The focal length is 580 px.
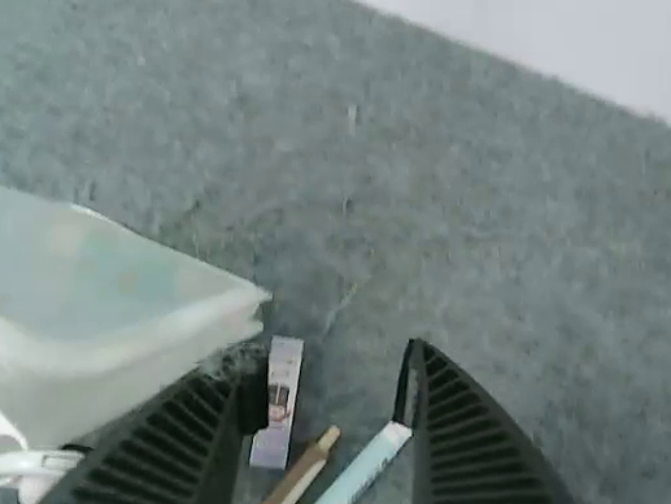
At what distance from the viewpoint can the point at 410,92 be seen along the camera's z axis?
431mm

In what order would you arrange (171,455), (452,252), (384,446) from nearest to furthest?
(171,455) < (384,446) < (452,252)

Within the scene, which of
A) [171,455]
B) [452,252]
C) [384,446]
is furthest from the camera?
[452,252]

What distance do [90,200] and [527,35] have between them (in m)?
0.33

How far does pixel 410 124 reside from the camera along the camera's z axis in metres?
0.41

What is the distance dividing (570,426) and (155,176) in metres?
0.28

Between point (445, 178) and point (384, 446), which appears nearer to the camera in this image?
point (384, 446)

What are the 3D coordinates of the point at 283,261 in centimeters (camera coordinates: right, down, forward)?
(-3.1, 0.6, 34.7)

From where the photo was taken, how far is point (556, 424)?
0.31 meters

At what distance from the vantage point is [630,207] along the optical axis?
15.37 inches

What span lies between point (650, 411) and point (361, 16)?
0.35 meters

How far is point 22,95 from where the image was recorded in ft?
1.31

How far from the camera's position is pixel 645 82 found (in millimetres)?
420

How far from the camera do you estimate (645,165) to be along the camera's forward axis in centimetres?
41.0

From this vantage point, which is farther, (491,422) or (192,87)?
(192,87)

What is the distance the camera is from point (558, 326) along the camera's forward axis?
1.115 feet

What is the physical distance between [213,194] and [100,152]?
3.22 inches

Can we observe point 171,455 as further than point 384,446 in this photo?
No

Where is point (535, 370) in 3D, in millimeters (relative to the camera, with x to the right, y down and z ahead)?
(109, 65, 324)

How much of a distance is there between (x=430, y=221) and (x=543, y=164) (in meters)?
0.10

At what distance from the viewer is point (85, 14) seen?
450 mm

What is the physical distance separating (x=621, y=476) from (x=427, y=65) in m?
0.30

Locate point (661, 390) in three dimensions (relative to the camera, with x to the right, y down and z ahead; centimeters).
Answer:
(17.6, 7.5, 32.5)
